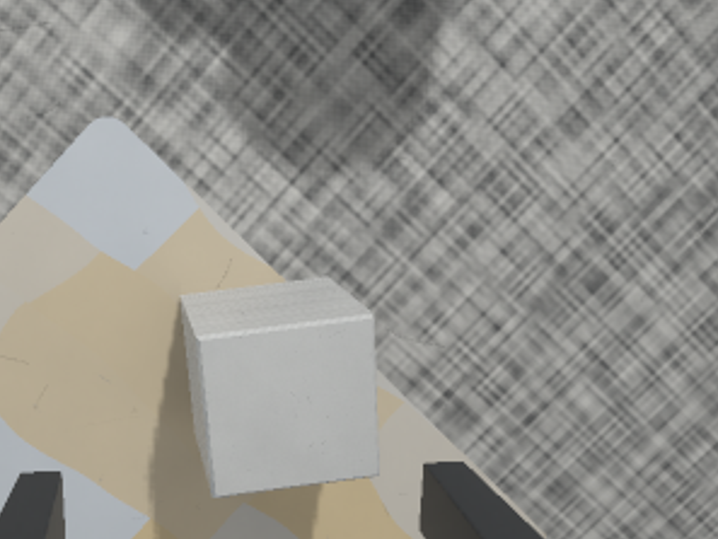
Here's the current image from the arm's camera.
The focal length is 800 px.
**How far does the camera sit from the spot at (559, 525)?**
36cm

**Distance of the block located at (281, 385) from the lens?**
25cm

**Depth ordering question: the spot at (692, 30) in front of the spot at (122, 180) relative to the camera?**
no

